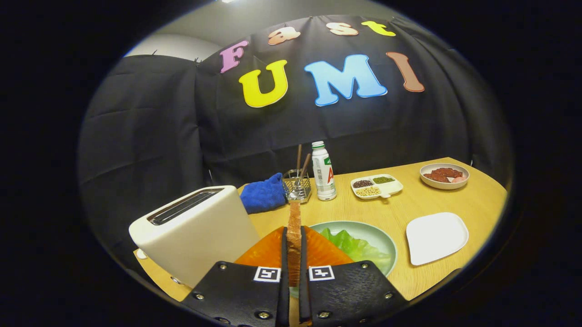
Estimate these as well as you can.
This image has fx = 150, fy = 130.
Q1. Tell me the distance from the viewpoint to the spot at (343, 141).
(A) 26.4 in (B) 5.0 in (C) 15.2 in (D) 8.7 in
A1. (A)

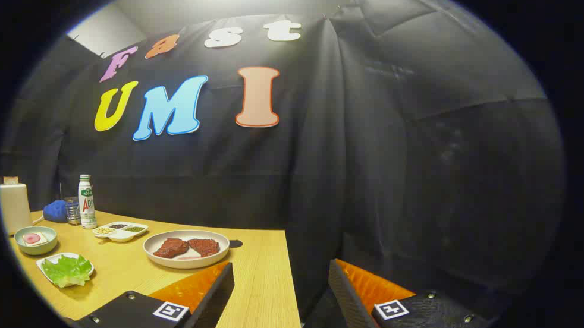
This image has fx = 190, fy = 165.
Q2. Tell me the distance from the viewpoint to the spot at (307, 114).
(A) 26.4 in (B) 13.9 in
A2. (A)

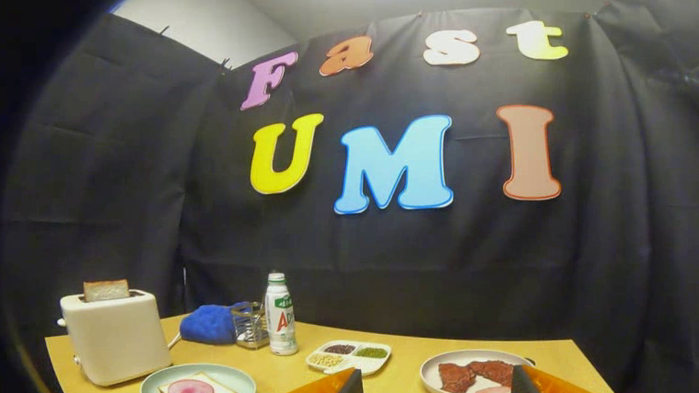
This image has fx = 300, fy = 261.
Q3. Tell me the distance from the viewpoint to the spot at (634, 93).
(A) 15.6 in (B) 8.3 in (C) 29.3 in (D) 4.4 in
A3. (A)

